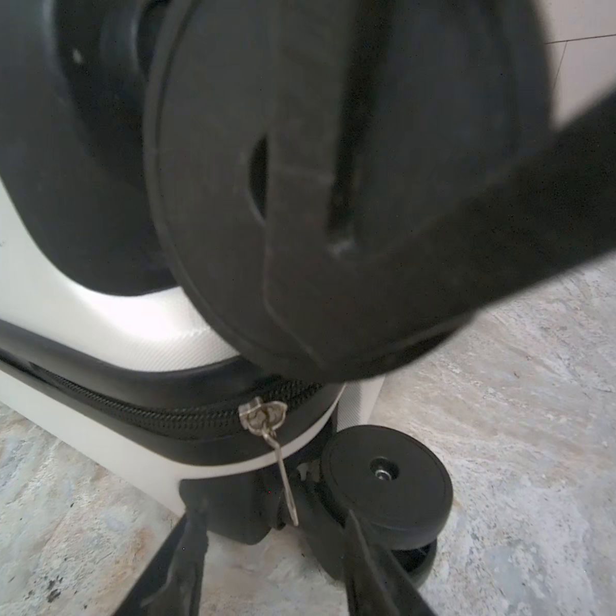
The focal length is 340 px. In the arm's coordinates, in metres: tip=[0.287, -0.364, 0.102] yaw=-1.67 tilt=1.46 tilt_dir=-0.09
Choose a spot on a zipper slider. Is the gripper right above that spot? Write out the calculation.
Zipper slider: at (263, 416)
Spot straight below the gripper: below the picture
Gap right in the picture: about 0.001 m
Gap up in the picture: about 0.016 m
Picture right, in the arm's axes = (cos(yaw), sin(yaw)) = (cos(-1.67), sin(-1.67)) = (-0.099, -0.995)
Picture up, in the arm's axes = (-sin(yaw), cos(yaw)) = (0.995, -0.099)
Move = gap right * picture right + gap up * picture up = 0.001 * (-0.099, -0.995) + 0.016 * (0.995, -0.099) = (0.016, -0.003) m
New position = tip + move = (0.287, -0.364) + (0.016, -0.003) = (0.303, -0.367) m
Length of the move = sqrt(0.016^2 + (-0.003)^2) = 0.016 m
Lined up (within 0.02 m)? 0.016 < 0.02, so yes
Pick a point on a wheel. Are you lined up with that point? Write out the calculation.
Wheel: at (383, 476)
Spot straight below the gripper: below the picture
Gap right in the picture: about 0.042 m
Gap up in the picture: about 0.035 m
Picture right, in the arm's axes = (cos(yaw), sin(yaw)) = (cos(-1.67), sin(-1.67)) = (-0.099, -0.995)
Picture up, in the arm's axes = (-sin(yaw), cos(yaw)) = (0.995, -0.099)
Move = gap right * picture right + gap up * picture up = 0.042 * (-0.099, -0.995) + 0.035 * (0.995, -0.099) = (0.031, -0.045) m
New position = tip + move = (0.287, -0.364) + (0.031, -0.045) = (0.318, -0.409) m
Length of the move = sqrt(0.031^2 + (-0.045)^2) = 0.055 m
Lined up (within 0.02 m)? 0.055 >= 0.02, so no
